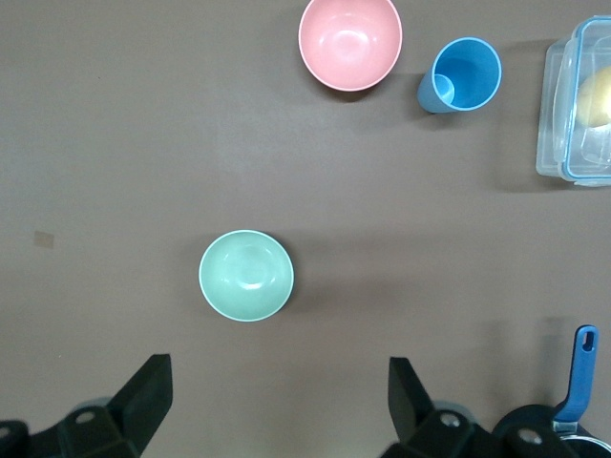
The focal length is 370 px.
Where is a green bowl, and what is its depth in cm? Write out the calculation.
Pixel: (246, 277)
Edges: (200, 275), (293, 275)
Apparent size = 293 − 200 = 93 px
Actual size ≈ 13.5 cm
Depth = focal length × actual size / apparent size = 370 × 13.5 / 93 = 53.7 cm
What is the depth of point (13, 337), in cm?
59.3
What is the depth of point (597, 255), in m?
0.578
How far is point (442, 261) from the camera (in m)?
0.578
